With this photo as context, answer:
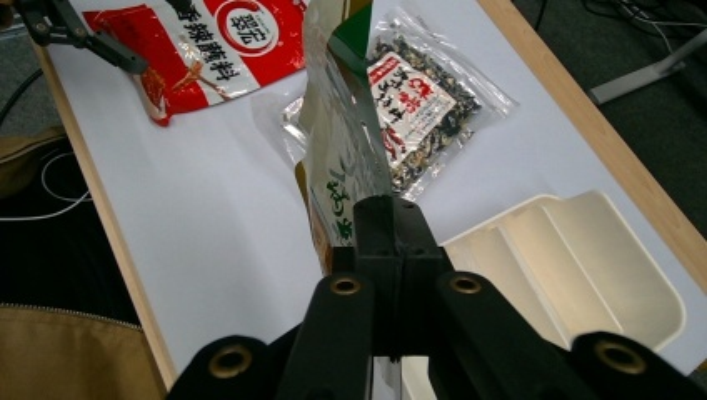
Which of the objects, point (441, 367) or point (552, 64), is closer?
point (441, 367)

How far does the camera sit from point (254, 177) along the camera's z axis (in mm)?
363

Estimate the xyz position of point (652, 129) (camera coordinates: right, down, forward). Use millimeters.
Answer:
(1144, -272, 1374)

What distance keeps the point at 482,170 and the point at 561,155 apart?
0.107 metres

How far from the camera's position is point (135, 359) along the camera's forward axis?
0.310m

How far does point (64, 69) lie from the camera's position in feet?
1.215

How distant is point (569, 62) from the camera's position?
1439 mm

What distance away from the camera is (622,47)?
4.969 ft

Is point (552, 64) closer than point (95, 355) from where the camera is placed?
No

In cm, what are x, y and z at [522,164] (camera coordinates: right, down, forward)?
(19.6, -4.2, 41.7)

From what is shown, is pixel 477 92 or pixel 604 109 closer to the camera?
pixel 477 92

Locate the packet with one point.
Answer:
[342, 142]

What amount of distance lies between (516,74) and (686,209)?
127.9cm

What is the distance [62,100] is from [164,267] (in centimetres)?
21.2

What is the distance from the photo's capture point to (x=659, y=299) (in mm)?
287

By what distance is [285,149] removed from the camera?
0.378 metres

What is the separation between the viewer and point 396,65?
1.365ft

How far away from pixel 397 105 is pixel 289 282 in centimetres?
21.9

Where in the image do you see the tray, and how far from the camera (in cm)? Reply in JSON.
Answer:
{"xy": [576, 250], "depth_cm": 33.1}
